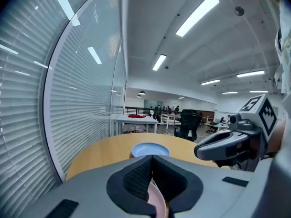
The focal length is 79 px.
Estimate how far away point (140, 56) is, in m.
3.40
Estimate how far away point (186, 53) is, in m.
2.87
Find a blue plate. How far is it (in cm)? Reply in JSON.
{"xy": [150, 150], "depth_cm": 54.2}
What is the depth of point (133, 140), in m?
0.70
